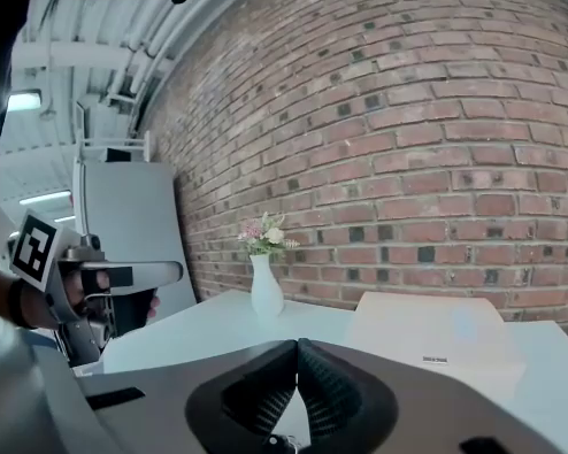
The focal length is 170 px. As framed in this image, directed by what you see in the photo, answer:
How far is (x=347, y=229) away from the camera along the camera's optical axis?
1.570 ft

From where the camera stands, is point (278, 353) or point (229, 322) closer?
point (278, 353)

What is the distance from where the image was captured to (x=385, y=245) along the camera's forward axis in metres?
0.42

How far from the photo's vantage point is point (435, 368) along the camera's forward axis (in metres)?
0.15

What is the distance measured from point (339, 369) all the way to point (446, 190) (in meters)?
0.47

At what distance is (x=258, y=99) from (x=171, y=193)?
0.74 m

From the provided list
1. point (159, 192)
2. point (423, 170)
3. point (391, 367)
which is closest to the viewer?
point (391, 367)

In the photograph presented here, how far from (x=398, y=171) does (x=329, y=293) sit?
41.4 cm

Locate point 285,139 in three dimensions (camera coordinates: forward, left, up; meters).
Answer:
(0.573, -0.003, 0.298)

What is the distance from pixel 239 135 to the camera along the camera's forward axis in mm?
704

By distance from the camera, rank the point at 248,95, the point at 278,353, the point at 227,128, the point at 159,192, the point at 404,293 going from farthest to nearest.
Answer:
the point at 159,192
the point at 227,128
the point at 248,95
the point at 404,293
the point at 278,353

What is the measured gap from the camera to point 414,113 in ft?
1.12

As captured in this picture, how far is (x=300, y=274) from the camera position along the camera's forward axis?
1.930 ft

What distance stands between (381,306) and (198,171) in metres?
1.04

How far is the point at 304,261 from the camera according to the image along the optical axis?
0.58 meters

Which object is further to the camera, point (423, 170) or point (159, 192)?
point (159, 192)

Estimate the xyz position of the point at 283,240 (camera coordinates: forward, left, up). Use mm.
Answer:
(521, 2, -41)

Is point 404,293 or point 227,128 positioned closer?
point 404,293

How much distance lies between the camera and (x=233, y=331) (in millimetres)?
456

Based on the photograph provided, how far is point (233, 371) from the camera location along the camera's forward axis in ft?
0.19

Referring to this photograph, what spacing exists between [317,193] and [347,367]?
49.7 centimetres

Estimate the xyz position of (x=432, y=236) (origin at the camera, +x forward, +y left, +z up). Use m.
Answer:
(0.344, -0.364, -0.012)

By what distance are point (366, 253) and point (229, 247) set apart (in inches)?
24.24
